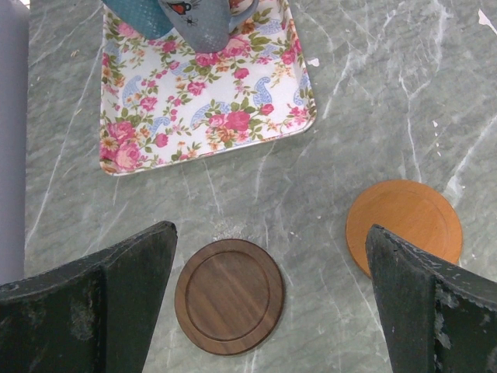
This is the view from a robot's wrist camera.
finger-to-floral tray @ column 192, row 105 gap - 9.4 inches
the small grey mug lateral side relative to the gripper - left
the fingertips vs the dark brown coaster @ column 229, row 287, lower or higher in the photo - higher
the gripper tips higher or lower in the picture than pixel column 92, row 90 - lower
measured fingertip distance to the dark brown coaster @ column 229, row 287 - 5.6 inches
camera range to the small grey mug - 12.7 inches
